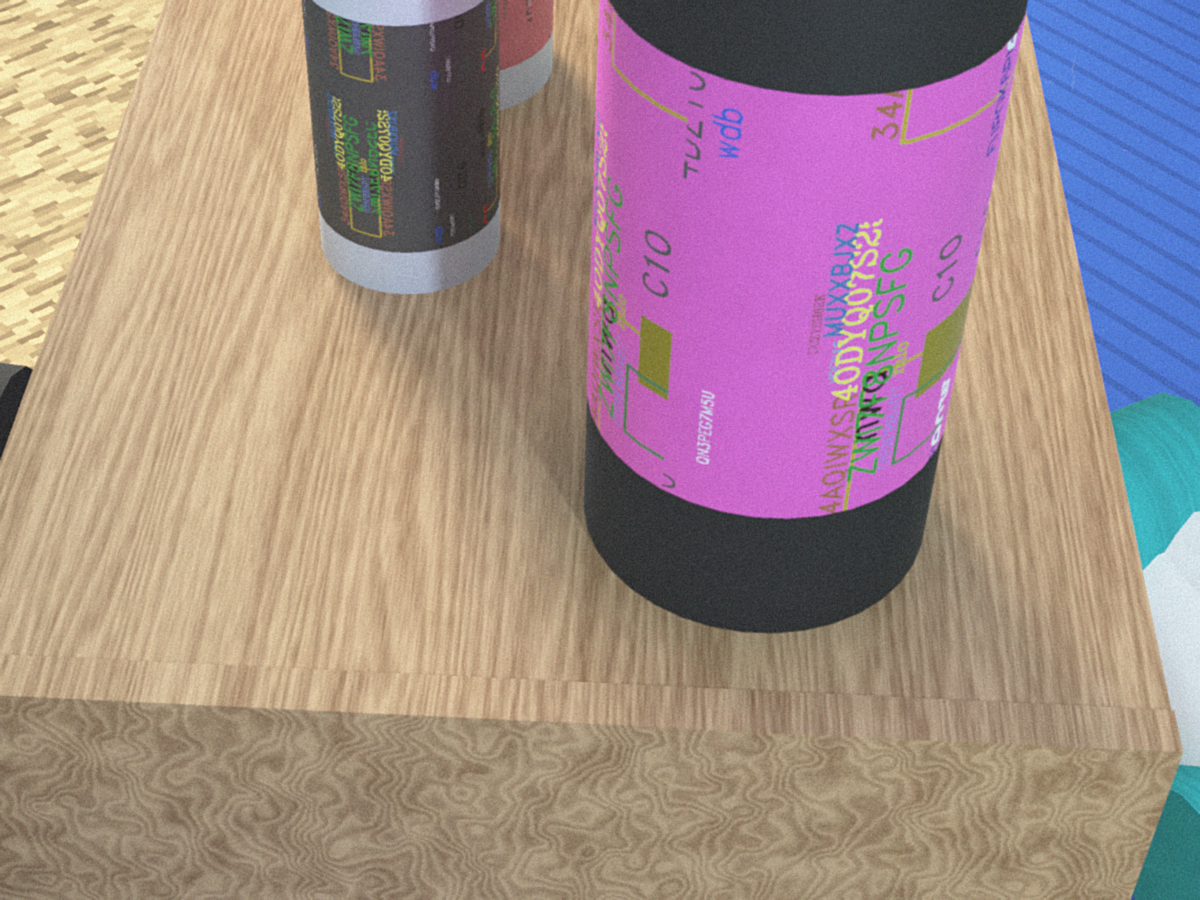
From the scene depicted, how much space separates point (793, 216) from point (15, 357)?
6.797 ft

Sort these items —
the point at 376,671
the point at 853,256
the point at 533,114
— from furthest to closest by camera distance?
1. the point at 533,114
2. the point at 376,671
3. the point at 853,256

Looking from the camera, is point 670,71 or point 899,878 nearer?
point 670,71

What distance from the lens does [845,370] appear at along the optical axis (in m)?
0.445

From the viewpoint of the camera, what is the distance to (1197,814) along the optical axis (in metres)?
0.745

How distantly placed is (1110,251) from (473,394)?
0.830 m

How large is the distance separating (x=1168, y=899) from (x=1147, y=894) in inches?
0.51

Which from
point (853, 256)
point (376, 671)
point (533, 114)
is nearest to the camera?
point (853, 256)

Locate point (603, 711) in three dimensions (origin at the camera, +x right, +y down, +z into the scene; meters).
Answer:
(0.001, 0.061, 0.482)

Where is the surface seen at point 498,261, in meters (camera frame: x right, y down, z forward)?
(-0.030, -0.055, 0.604)

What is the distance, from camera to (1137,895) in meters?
0.798

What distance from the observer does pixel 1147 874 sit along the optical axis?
787 mm

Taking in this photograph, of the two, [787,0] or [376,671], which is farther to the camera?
[376,671]

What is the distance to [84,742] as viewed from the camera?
49.2 centimetres

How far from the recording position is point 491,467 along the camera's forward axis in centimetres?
54.1

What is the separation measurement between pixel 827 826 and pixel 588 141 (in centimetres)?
24.5

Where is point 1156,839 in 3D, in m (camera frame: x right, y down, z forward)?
(0.208, 0.146, 0.774)

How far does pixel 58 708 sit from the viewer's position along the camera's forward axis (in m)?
0.483

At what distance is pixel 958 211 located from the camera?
1.414ft

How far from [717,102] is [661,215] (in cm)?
3.5

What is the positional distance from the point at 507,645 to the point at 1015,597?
0.127 metres

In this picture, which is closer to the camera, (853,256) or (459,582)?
(853,256)

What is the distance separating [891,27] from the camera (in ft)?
1.266
